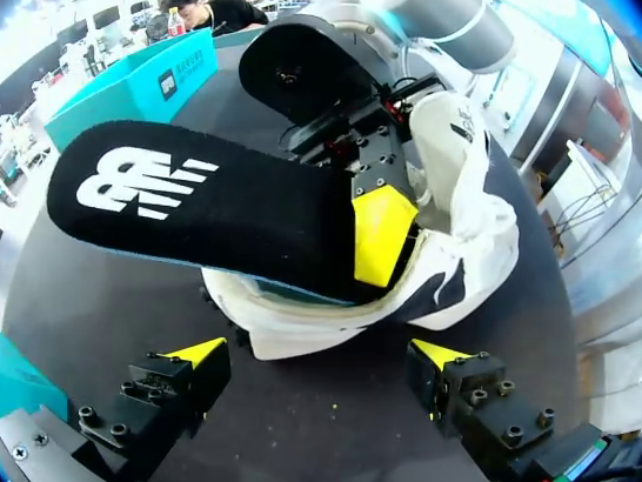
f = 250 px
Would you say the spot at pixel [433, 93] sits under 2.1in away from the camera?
no

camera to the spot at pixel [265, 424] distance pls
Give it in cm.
15.4cm

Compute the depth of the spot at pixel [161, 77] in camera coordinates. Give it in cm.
30.6cm

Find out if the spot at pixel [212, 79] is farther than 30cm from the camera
yes

